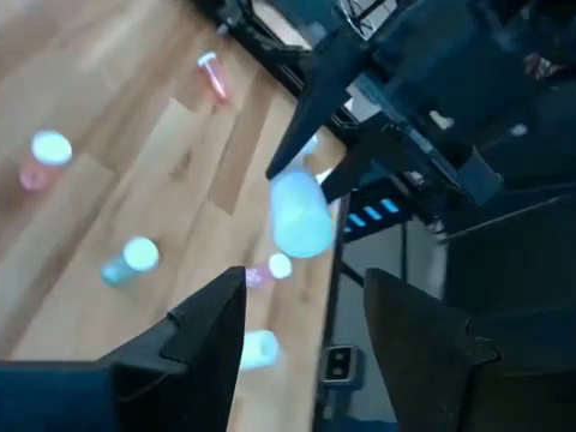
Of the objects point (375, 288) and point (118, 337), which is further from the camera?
point (118, 337)

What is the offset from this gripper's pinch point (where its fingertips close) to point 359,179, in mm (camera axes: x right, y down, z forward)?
(40, -44, 148)

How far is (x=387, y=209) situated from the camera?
2.765ft

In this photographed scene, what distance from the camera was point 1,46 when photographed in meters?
0.350

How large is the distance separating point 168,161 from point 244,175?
0.369 ft

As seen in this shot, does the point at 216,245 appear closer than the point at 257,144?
Yes

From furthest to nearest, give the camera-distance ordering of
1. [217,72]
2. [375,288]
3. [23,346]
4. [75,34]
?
[217,72] > [75,34] > [23,346] > [375,288]

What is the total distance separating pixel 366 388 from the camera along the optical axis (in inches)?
18.86

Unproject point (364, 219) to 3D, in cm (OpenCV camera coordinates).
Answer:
(16.9, 0.7, 87.6)

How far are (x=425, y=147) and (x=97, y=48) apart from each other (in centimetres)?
37.9

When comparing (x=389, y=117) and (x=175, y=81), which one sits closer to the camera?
(x=389, y=117)

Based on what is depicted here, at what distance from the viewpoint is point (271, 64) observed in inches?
25.30

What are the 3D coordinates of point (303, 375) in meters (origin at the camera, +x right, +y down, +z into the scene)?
(0.018, 0.191, 0.465)

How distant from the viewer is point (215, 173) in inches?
19.01

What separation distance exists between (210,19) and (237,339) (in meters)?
0.609

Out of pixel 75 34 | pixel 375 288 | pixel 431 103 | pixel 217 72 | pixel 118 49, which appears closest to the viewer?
pixel 375 288

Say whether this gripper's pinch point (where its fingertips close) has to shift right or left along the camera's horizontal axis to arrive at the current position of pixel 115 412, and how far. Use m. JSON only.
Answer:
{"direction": "left", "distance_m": 0.022}

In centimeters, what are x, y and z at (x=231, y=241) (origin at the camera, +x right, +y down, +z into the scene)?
(-6.8, 3.1, 46.0)

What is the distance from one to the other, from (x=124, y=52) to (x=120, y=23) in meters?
0.043

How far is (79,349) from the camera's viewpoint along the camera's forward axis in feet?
1.007

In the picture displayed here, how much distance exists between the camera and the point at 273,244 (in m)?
0.510

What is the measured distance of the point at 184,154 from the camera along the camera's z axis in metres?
0.459

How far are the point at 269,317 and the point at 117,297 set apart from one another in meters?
0.183

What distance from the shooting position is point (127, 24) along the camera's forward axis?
0.469 metres

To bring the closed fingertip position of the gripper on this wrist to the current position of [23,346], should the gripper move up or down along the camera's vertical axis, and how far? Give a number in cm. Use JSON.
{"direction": "down", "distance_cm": 7.7}

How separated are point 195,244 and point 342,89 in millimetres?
261

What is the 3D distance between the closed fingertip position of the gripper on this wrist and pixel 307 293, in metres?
0.421
